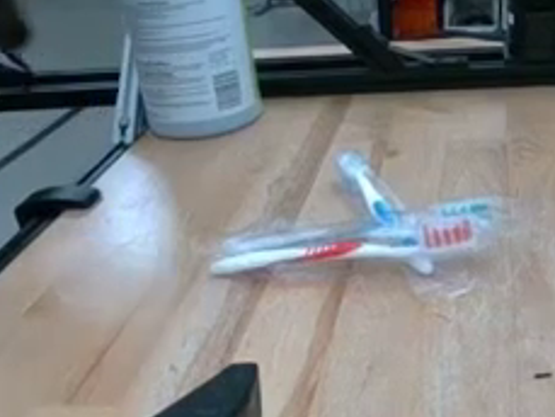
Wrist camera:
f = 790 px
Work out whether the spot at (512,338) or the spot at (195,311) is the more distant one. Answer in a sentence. The spot at (195,311), it's more distant.
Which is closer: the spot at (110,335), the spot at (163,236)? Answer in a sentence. The spot at (110,335) is the nearer one.
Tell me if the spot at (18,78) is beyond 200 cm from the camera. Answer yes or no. no
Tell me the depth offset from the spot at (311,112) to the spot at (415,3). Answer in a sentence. It's 190.3 cm deeper.
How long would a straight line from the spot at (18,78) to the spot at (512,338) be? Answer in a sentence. My estimate is 65.5 cm.
